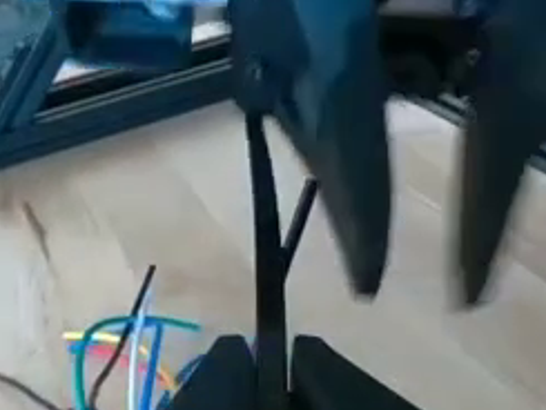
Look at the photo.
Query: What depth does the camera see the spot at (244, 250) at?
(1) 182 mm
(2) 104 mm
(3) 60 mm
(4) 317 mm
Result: 4
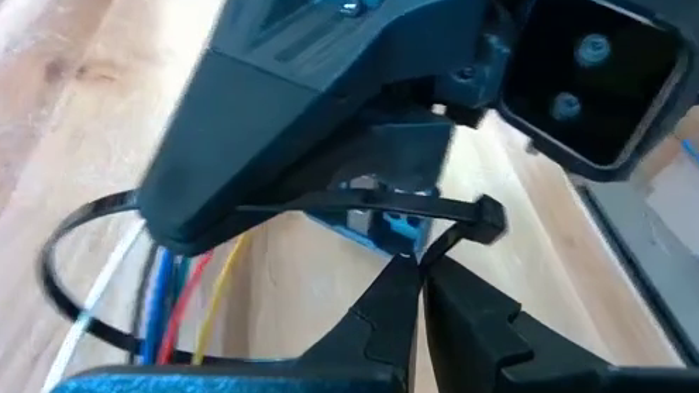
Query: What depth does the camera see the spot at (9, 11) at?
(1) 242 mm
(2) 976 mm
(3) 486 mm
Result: 1
